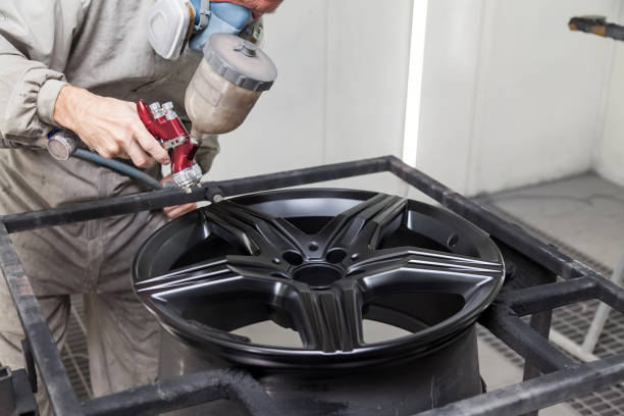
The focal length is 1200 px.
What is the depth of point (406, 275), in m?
1.54
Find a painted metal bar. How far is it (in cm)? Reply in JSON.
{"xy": [490, 221], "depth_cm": 168.5}
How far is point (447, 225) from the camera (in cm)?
166.9
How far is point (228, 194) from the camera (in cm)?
180.0
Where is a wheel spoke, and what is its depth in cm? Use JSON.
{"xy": [207, 275], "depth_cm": 152.1}
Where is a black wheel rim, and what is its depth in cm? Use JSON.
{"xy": [319, 275], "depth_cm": 160.2}
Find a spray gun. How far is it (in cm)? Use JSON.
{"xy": [202, 105], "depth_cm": 152.9}
